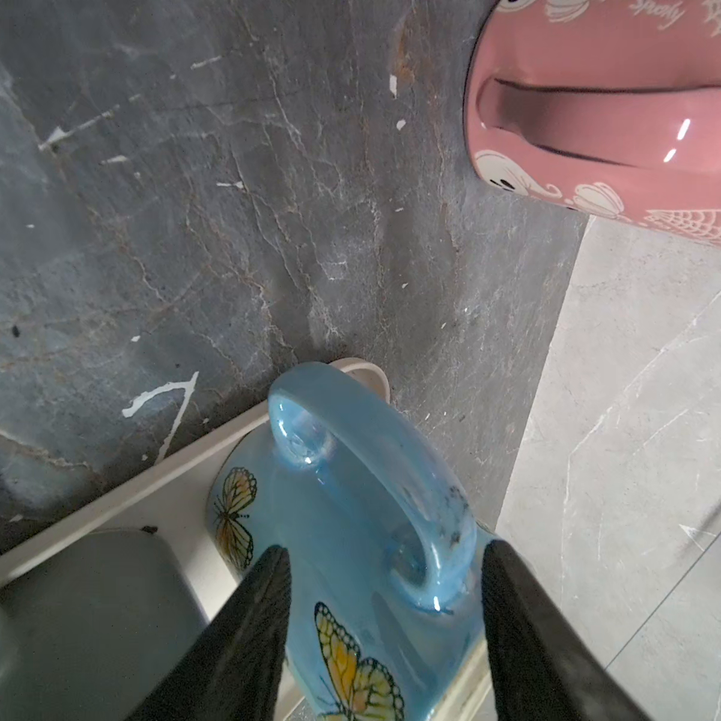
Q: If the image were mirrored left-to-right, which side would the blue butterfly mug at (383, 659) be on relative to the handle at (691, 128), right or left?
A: right
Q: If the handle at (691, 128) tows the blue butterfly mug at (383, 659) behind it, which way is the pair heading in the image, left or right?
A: right
